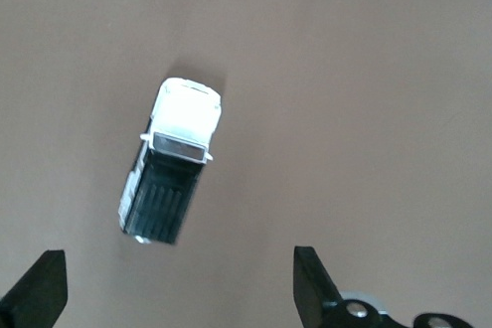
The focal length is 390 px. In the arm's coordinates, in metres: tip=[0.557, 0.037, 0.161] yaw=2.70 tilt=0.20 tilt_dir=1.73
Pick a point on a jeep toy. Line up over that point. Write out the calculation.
Jeep toy: pixel (170, 159)
Where the gripper would land: (171, 153)
Gap right in the image ~ -0.002 m
Gap up in the image ~ -0.005 m
Image right, in the arm's axes = (cos(yaw), sin(yaw)) = (cos(2.70), sin(2.70)) = (-0.904, 0.427)
Image up, in the arm's axes = (-sin(yaw), cos(yaw)) = (-0.427, -0.904)
Move = gap right * image right + gap up * image up = -0.002 * (-0.904, 0.427) + (-0.005) * (-0.427, -0.904) = (0.004, 0.004) m
New position = tip + move = (0.557, 0.037) + (0.004, 0.004) = (0.561, 0.041) m
Length of the move = sqrt(0.004**2 + 0.004**2) = 0.006 m
Already lined up (within 0.02 m)? 0.006 < 0.02, so yes
